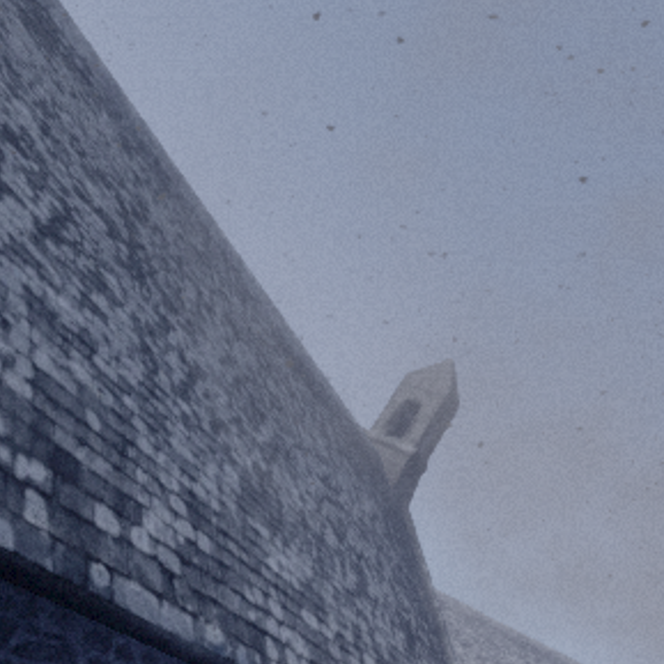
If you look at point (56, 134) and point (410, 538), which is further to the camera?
point (410, 538)

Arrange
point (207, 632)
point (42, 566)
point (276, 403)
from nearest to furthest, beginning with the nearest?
point (42, 566)
point (207, 632)
point (276, 403)

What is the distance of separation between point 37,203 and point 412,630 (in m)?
12.3

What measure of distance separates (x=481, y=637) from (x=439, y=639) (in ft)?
50.1

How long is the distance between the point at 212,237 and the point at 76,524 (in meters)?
9.00

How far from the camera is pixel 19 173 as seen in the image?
327 inches

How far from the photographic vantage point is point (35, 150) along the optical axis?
29.4ft

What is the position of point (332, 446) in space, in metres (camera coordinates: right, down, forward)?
(0.08, 2.59, 16.17)

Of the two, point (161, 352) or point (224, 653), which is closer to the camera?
point (224, 653)

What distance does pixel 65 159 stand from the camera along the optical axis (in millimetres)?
9686

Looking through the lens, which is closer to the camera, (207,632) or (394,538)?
(207,632)

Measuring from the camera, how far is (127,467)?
295 inches

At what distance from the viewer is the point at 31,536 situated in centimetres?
570

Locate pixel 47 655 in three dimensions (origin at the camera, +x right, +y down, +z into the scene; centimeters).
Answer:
(-226, 265, 608)

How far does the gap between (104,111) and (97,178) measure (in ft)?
7.16

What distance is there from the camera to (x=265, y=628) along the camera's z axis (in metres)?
8.87

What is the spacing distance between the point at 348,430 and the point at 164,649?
12.1 m

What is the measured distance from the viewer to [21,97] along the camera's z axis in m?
9.35

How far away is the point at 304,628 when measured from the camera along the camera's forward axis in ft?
33.0

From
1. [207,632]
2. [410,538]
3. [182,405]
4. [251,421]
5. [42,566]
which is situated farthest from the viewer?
[410,538]

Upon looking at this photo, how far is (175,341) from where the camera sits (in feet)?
33.5

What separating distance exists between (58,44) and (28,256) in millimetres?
5293

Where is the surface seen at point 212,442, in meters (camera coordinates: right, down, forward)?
(-1.50, 1.49, 9.83)
